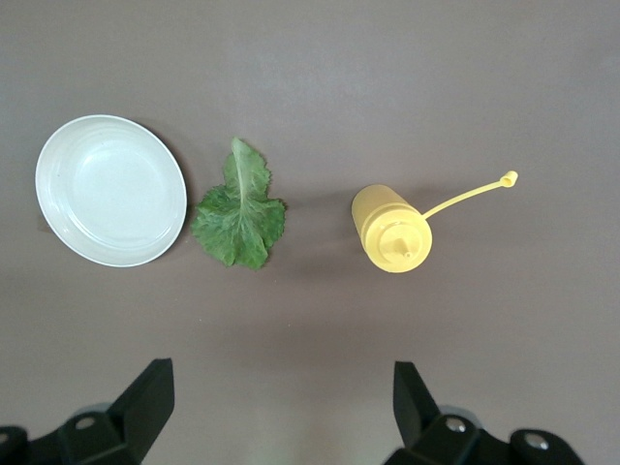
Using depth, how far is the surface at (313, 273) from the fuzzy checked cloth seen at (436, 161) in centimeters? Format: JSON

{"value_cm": null}

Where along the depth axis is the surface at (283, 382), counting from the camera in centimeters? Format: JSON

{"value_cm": 57.5}

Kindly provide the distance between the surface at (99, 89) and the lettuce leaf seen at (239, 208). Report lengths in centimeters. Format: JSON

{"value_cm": 23.3}

